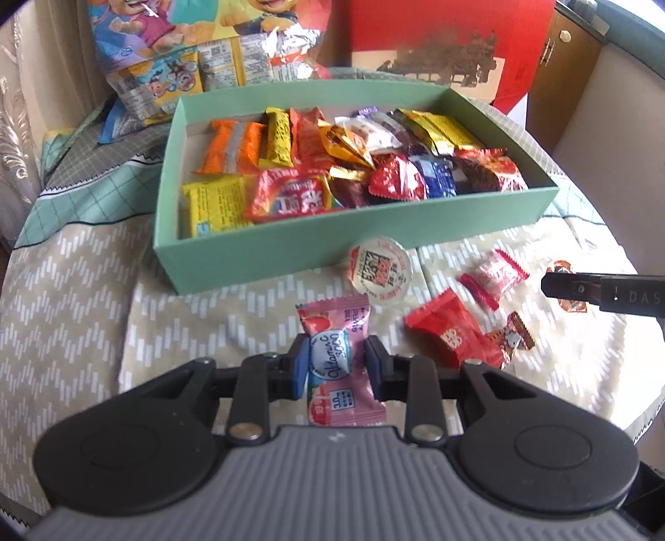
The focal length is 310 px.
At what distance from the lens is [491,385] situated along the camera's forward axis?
83 mm

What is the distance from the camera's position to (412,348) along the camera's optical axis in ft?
0.685

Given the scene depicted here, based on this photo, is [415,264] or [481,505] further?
[415,264]

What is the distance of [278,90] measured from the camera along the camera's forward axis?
1.080 feet

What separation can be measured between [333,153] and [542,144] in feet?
4.141

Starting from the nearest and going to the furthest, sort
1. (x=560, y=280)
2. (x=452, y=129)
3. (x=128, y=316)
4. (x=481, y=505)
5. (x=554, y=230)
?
(x=481, y=505)
(x=560, y=280)
(x=128, y=316)
(x=554, y=230)
(x=452, y=129)

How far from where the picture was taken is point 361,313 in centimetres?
15.5

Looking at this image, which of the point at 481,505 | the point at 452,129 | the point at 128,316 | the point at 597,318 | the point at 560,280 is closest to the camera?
the point at 481,505

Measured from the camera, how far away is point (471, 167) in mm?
301

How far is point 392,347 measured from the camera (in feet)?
0.684

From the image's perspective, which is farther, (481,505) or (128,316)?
(128,316)

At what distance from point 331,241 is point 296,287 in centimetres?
4.3

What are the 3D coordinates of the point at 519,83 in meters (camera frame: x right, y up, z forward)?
(0.465, 0.460, 0.572)

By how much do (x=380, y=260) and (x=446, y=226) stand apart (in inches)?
2.96

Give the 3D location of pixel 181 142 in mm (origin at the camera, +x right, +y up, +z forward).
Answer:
(-167, 136, 290)

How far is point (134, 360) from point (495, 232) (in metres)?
0.341

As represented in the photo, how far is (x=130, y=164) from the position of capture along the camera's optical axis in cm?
28.0

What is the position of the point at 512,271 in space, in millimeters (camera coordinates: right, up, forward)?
(161, -4, 247)

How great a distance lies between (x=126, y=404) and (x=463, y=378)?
100 millimetres

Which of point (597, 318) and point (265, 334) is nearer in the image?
point (265, 334)

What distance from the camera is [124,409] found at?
5.8 centimetres

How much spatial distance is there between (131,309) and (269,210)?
0.132 metres

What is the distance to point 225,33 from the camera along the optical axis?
0.300 m
